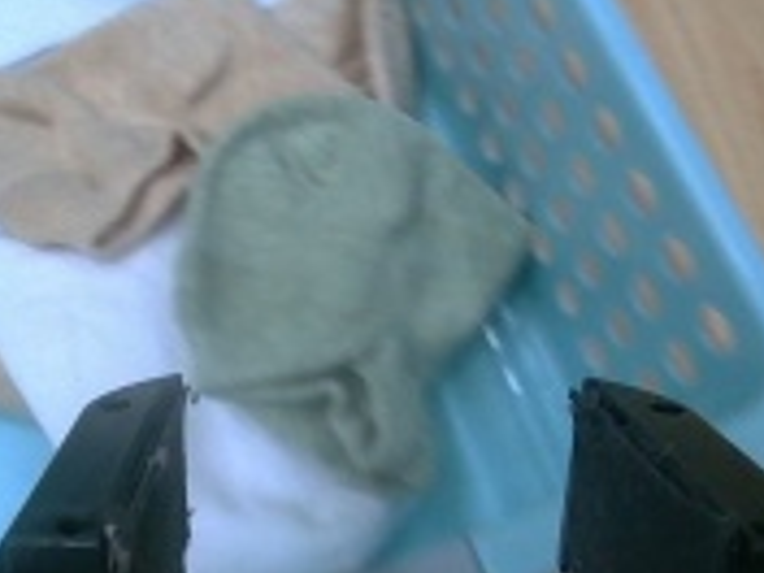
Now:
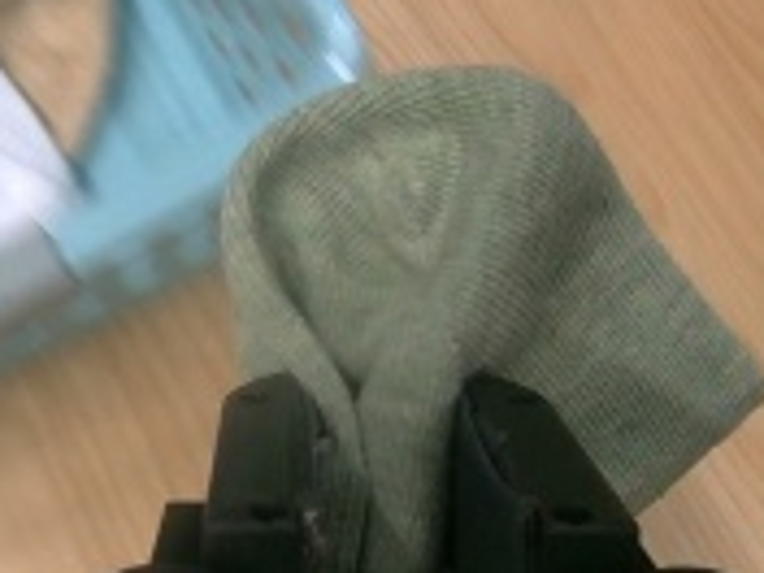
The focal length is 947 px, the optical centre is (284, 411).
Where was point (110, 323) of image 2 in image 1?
hidden
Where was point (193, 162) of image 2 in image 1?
hidden
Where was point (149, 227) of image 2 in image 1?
hidden
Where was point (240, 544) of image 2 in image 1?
on the gripper
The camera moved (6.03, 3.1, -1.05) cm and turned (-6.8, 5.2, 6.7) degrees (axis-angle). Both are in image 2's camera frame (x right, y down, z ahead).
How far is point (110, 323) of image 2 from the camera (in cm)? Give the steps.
In image 1: hidden, so can't triangulate
Depth ≈ 24.2 cm
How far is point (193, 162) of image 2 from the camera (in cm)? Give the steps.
In image 1: hidden, so can't triangulate
Depth ≈ 16.3 cm
